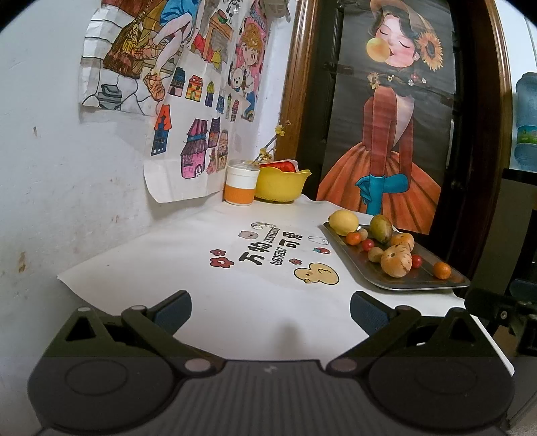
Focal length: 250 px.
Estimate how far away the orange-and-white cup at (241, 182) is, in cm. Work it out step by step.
Physical size ≈ 7.7 cm
Edge pixels: (226, 179), (255, 186)
Apparent size = √((255 − 226)² + (186 − 179)²) = 30 px
Distance from the camera = focal length × physical size / apparent size = 250 × 7.7 / 30 = 64.2 cm
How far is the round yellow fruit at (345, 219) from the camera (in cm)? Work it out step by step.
Physical size ≈ 5.5 cm
Edge pixels: (334, 231), (353, 212)
Apparent size = √((353 − 334)² + (231 − 212)²) = 27 px
Distance from the camera = focal length × physical size / apparent size = 250 × 5.5 / 27 = 50.9 cm
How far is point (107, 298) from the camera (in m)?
0.187
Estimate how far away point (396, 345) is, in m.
0.067
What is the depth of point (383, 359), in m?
0.058
